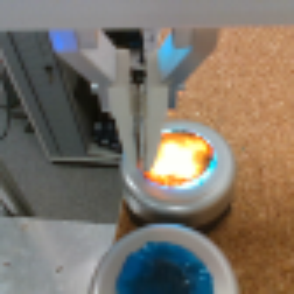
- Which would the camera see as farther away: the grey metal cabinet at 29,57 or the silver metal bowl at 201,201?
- The grey metal cabinet.
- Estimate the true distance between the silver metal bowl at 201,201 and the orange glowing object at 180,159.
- Roughly 1.1 inches.
